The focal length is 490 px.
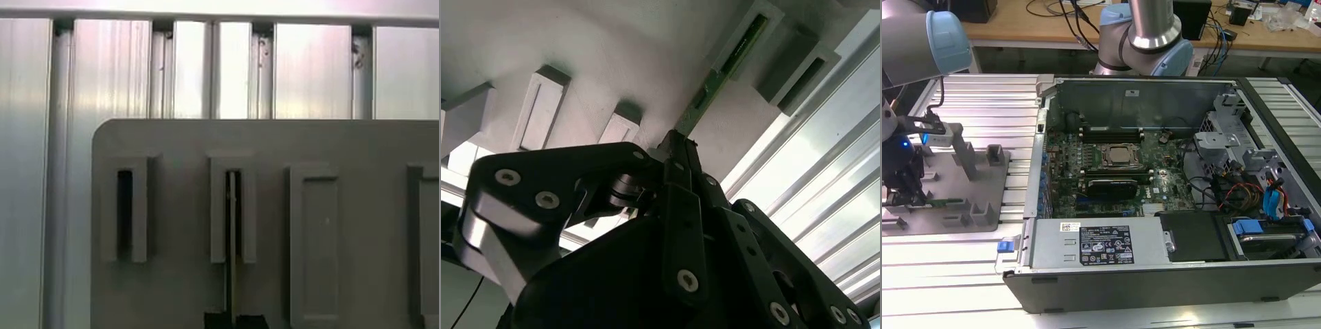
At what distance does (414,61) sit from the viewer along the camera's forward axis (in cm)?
19.4

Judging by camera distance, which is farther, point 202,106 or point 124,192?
point 202,106

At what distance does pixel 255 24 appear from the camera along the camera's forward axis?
193 millimetres

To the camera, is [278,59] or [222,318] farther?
[278,59]

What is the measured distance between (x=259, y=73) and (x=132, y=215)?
0.077 meters

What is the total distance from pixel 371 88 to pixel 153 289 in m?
0.116

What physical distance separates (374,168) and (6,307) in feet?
0.499

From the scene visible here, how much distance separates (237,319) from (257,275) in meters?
0.027

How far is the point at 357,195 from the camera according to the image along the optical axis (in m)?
0.183

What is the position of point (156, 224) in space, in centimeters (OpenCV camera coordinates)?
(-2.4, 2.2, 18.1)

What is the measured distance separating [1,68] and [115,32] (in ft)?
0.157

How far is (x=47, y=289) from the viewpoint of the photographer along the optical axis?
189 mm

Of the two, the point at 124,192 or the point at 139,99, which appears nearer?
the point at 124,192

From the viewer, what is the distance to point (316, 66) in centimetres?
19.2

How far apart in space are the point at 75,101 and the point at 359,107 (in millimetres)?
113

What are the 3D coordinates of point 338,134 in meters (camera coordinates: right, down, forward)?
(0.045, -0.011, 0.184)

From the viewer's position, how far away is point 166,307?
18.2cm

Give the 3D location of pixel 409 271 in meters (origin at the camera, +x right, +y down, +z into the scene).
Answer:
(0.070, 0.040, 0.184)

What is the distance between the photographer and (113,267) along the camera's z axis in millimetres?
181

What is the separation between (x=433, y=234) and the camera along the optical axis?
0.177 meters

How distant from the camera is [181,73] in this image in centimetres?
19.1
